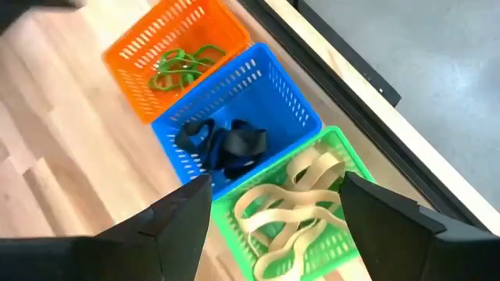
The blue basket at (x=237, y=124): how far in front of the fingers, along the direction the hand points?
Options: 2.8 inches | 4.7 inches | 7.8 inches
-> 7.8 inches
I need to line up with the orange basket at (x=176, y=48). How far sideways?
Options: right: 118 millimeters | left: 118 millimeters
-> left: 118 millimeters
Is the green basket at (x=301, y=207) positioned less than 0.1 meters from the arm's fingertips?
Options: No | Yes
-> No
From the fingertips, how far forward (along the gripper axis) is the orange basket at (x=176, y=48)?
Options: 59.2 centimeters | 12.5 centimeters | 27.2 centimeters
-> 27.2 centimeters
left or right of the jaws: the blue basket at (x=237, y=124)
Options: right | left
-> left
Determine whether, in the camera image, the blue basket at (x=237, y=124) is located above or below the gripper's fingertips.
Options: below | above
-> above
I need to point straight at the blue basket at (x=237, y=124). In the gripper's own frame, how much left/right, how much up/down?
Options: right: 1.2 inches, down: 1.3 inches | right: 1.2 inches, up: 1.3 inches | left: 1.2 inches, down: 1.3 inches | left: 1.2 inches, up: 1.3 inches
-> left: 1.2 inches, down: 1.3 inches
